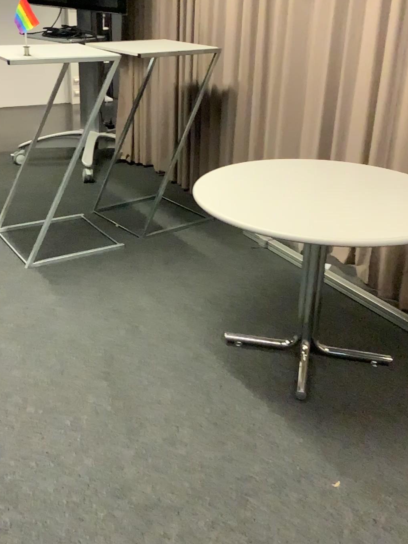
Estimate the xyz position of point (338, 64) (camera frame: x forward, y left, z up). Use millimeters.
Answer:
(3153, -673, 1035)

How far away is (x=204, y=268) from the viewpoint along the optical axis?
3.49 m

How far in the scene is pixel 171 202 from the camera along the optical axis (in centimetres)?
439

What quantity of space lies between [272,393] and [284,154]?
1.61 metres

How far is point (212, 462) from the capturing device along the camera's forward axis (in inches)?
84.1

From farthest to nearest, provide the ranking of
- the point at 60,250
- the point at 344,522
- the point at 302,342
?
the point at 60,250
the point at 302,342
the point at 344,522

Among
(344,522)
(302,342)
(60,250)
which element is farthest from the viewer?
(60,250)

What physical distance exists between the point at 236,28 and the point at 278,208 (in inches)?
77.4

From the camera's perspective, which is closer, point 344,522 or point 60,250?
point 344,522

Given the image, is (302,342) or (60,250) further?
(60,250)

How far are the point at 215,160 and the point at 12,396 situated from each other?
2353mm

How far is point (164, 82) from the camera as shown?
4783mm

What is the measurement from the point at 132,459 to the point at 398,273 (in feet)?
5.48

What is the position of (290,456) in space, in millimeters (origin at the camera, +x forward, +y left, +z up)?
(2184, -286, -609)

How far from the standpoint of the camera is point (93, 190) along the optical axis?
14.5ft

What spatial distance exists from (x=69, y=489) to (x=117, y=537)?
0.24m

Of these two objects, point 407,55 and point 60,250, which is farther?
point 60,250

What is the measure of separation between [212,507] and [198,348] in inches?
35.0

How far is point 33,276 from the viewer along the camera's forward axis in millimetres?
3311

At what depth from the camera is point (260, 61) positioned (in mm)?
3681

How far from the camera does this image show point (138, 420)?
2.31 meters

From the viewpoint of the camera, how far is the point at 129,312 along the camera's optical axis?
3.03 m

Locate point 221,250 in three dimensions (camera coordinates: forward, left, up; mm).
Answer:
(3701, -103, 128)
